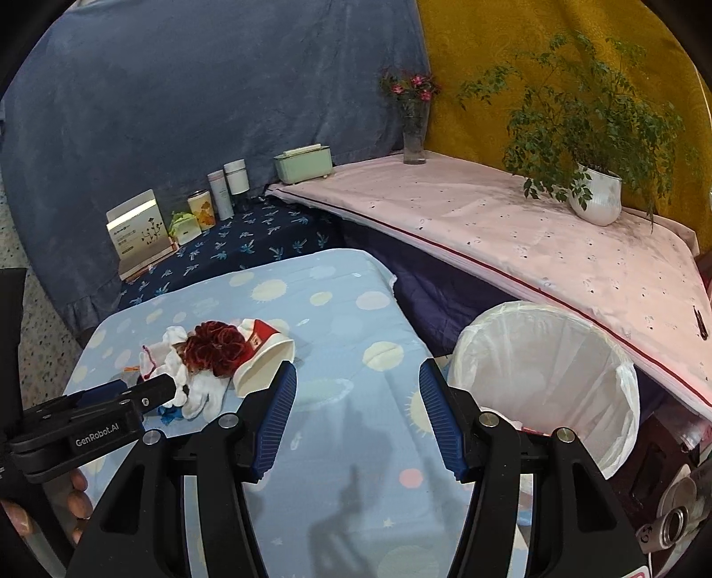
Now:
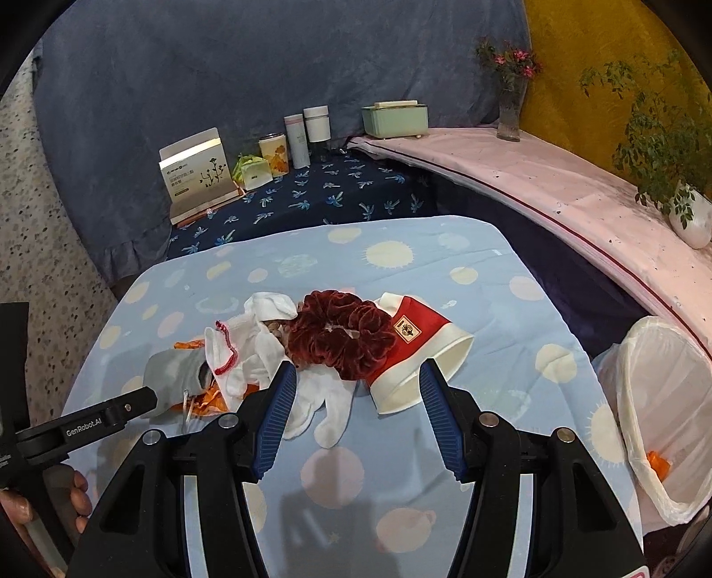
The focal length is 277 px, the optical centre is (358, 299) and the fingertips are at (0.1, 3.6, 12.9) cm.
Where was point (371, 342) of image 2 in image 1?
[225, 350]
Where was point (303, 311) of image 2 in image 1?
[191, 335]
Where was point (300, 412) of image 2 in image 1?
[195, 402]
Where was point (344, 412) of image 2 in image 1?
[219, 398]
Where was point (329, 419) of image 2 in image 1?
[210, 404]
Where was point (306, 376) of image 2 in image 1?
[198, 377]
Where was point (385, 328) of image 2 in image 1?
[234, 340]
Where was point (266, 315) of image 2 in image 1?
[173, 341]
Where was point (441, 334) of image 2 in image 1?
[269, 341]
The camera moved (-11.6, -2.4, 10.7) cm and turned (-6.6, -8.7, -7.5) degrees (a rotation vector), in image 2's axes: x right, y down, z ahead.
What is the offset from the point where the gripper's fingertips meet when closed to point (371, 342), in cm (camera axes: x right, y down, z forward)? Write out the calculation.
In image 1: (225, 350)
Lens distortion: too large to triangulate
Depth by eye: about 19.5 cm
Right of the camera = (x - centre x) * depth / focal length = (371 - 358) * 19.5 / 277 = 0.9 cm
Down from the camera = (y - centre y) * depth / focal length = (342 - 299) * 19.5 / 277 = 3.0 cm
Offset = (right, down, depth) - fingertips = (0.9, 3.0, 19.5) - (0.1, 3.6, 12.9) = (0.8, -0.6, 6.6) cm
Between the fingers? no
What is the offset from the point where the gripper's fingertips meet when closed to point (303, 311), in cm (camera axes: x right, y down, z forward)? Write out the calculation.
In image 1: (191, 335)
Lens distortion: too large to triangulate
Depth by eye: about 22.0 cm
Right of the camera = (x - centre x) * depth / focal length = (303 - 358) * 22.0 / 277 = -4.4 cm
Down from the camera = (y - centre y) * depth / focal length = (311 - 299) * 22.0 / 277 = 1.0 cm
Offset = (right, down, depth) - fingertips = (-4.4, 1.0, 22.0) - (0.1, 3.6, 12.9) = (-4.5, -2.6, 9.1) cm
Between the fingers? no
